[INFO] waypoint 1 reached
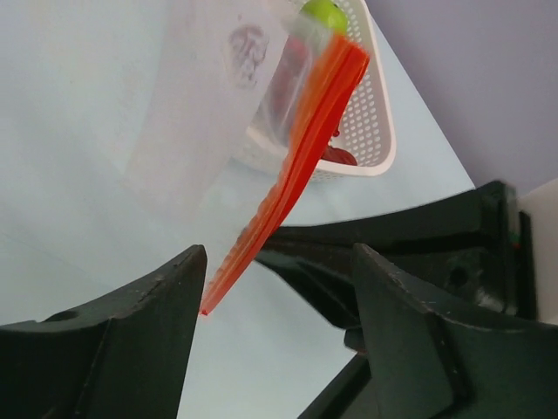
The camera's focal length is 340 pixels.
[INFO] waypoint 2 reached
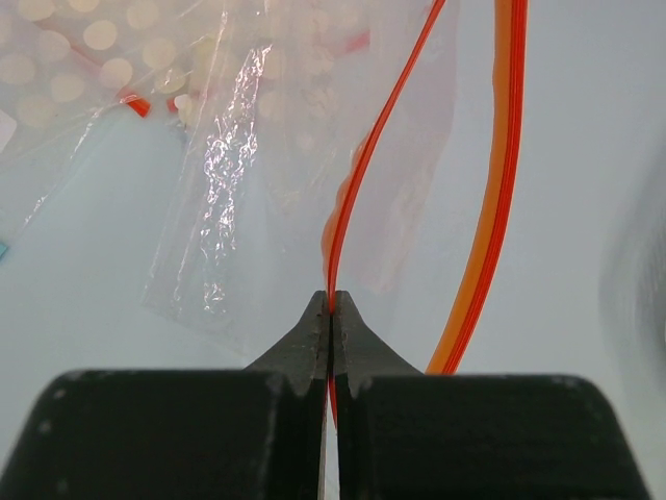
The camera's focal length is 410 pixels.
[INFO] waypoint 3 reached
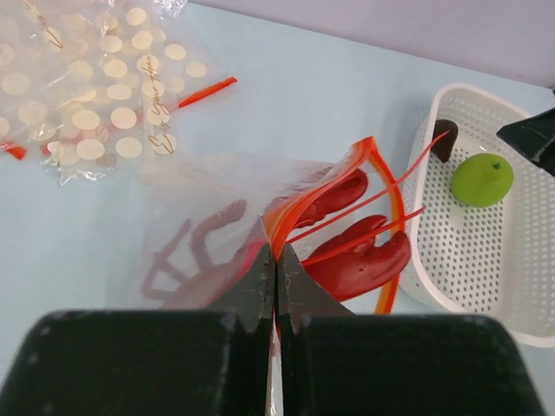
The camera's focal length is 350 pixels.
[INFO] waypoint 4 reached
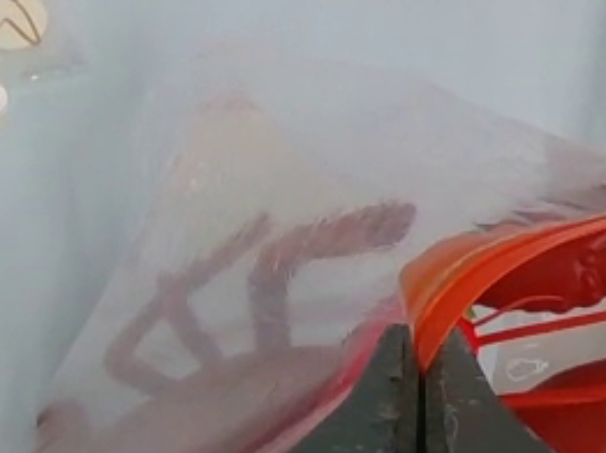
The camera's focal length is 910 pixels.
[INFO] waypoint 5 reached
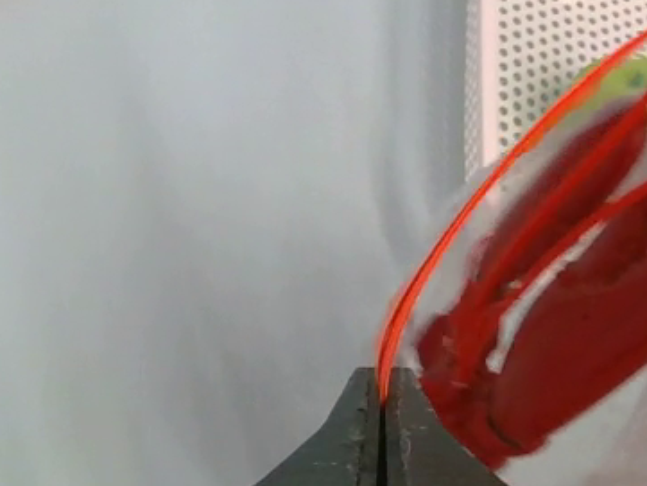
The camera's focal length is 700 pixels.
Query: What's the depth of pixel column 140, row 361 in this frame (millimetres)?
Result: 379 mm.
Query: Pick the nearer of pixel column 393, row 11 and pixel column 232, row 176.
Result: Pixel column 232, row 176.
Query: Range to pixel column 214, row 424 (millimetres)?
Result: 375 mm.
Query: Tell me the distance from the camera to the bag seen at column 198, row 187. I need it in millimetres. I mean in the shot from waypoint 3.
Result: 441 mm.
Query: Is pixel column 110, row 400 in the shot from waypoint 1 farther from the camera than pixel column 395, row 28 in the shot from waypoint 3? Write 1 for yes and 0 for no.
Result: 0
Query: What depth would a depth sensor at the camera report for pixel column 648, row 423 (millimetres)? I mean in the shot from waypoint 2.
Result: 311 mm.
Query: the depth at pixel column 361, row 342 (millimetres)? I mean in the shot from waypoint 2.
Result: 96 mm.
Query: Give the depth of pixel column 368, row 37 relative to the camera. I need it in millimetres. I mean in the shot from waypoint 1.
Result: 511 mm.
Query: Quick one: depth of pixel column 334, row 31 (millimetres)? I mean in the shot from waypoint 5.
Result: 475 mm.
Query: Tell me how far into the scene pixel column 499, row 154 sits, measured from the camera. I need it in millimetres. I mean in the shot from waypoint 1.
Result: 673 mm.
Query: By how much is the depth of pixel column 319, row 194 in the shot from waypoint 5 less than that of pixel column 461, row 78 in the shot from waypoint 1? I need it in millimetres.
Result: 232 mm.
